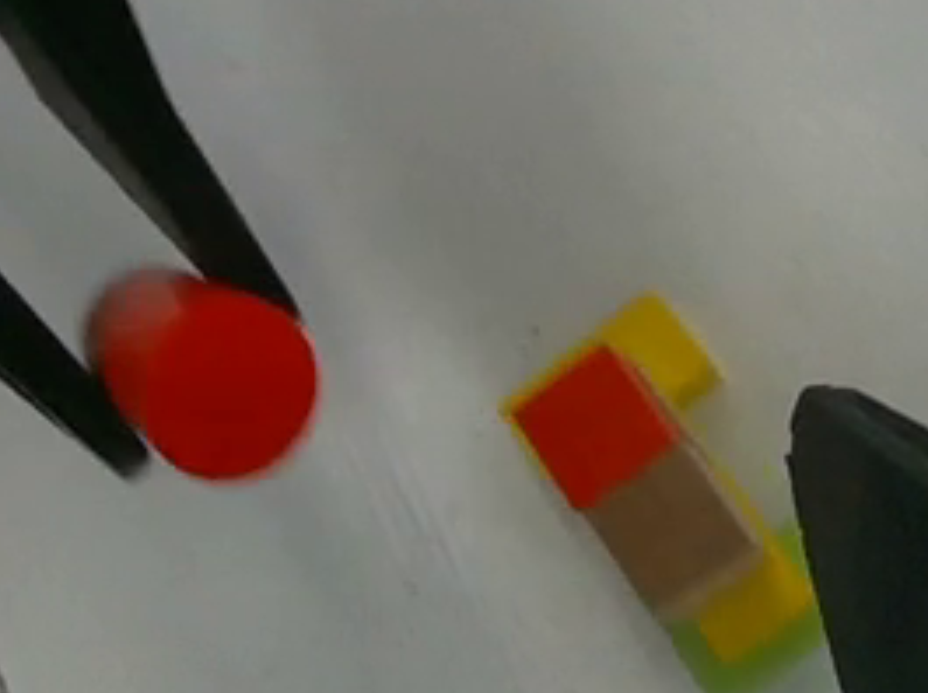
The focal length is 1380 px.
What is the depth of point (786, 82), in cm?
37.0
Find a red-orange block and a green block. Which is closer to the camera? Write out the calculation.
Red-orange block: pixel (593, 418), depth ≈ 27.7 cm
Green block: pixel (726, 680), depth ≈ 31.5 cm
Comparison: 27.7 < 31.5
Answer: red-orange block
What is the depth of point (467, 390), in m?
0.374
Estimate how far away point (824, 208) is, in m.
0.357
